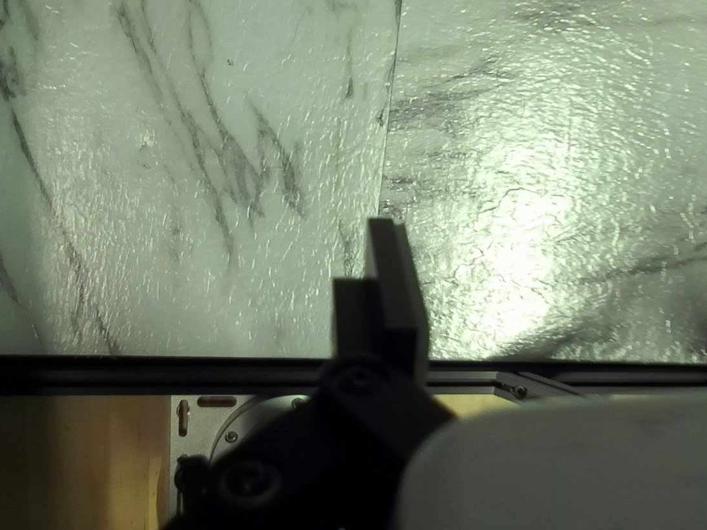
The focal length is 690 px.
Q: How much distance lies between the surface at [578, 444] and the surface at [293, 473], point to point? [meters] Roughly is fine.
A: My estimate is 0.04 m.
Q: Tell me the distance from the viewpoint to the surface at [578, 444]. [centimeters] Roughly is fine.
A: The camera is 7 cm from the surface at [578, 444].
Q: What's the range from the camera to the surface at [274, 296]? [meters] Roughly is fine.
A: Looks like 0.50 m.
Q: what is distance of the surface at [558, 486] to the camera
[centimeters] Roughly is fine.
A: 7 cm, roughly.
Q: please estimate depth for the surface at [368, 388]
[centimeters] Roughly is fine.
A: 10 cm or so.
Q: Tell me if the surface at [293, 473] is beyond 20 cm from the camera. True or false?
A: false
